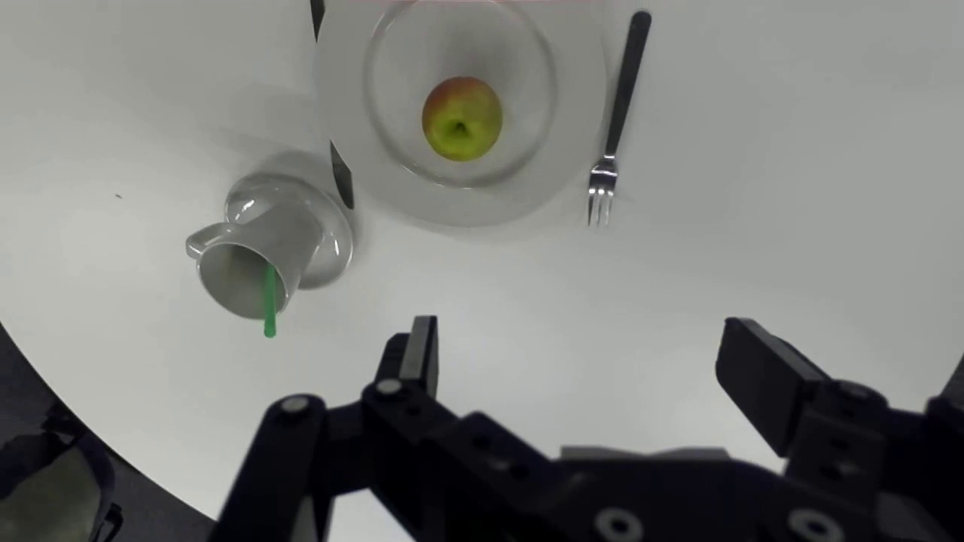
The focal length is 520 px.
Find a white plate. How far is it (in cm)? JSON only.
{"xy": [396, 46], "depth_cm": 45.9}
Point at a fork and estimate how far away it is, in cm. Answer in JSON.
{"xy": [604, 174], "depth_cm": 49.1}
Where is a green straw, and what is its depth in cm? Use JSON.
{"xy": [269, 273], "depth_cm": 45.7}
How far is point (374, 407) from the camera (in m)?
0.109
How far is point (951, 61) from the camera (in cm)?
41.0
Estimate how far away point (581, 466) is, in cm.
8.8
